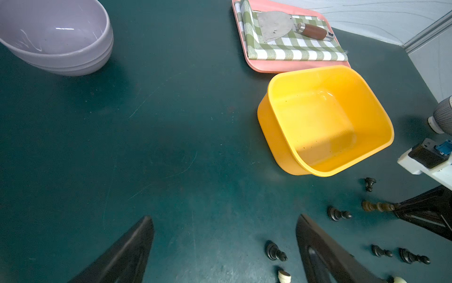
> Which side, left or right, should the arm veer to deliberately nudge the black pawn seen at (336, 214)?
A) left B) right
B
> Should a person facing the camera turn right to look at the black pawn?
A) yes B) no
B
